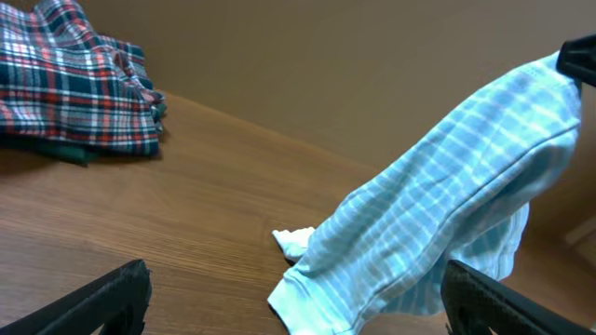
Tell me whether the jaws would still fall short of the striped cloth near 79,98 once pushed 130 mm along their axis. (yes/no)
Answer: yes
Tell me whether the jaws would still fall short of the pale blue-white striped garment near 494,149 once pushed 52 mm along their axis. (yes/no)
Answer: yes
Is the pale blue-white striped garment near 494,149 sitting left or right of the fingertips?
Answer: right
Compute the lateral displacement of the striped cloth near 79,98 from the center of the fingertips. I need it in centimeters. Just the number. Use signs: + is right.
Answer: -22.7
